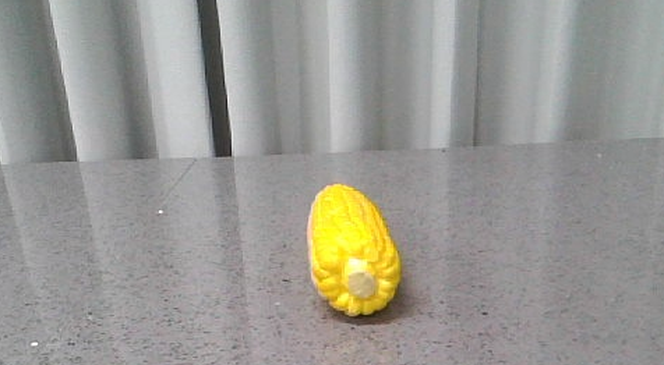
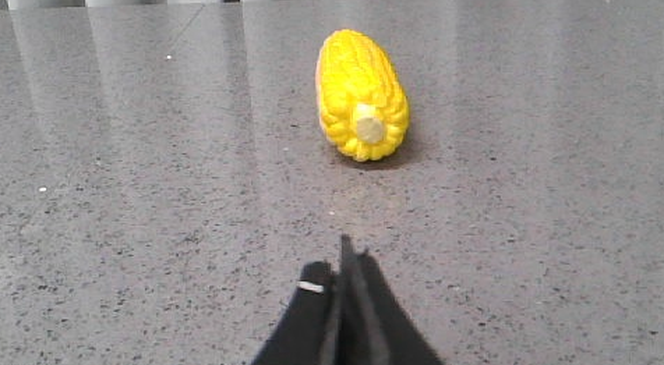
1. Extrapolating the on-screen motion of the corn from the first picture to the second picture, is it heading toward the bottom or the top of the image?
the top
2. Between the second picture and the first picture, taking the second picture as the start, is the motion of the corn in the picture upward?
no
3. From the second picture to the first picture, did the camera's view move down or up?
up
